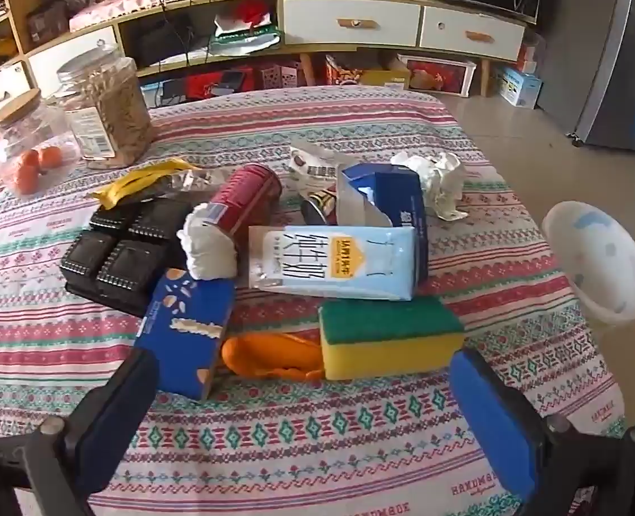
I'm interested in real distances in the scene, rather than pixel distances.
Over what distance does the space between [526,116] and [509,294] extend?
1.33 metres

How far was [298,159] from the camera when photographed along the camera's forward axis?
35.4 cm

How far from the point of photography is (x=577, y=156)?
1.04 metres

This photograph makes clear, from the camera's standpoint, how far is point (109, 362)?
22.2 cm

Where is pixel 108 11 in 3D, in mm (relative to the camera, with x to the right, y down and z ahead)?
(-675, -810, 762)

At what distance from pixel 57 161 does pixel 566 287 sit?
65.6 cm

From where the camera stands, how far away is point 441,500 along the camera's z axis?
17.0 centimetres

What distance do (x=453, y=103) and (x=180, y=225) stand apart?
4.121 ft

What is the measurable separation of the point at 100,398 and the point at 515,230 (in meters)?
0.38

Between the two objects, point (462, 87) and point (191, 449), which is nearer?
point (191, 449)

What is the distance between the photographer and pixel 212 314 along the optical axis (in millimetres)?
232

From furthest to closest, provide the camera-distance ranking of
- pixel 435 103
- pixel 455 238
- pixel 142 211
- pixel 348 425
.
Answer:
pixel 435 103 > pixel 455 238 > pixel 142 211 > pixel 348 425

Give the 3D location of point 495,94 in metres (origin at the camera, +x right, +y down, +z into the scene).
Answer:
(0.824, -0.743, 1.310)

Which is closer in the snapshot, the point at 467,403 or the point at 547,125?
the point at 467,403

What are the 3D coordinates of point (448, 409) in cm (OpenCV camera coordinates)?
(9.2, 10.5, 21.2)

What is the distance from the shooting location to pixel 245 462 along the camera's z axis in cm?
18.9

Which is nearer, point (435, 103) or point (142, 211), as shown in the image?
point (142, 211)

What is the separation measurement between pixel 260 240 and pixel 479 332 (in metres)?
0.18

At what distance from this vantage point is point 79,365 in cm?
21.8

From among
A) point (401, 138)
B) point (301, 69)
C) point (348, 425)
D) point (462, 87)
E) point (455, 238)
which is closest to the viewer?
point (348, 425)

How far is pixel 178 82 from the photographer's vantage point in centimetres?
98.2

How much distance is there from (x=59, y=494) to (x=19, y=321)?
310mm

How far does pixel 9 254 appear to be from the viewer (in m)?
0.29
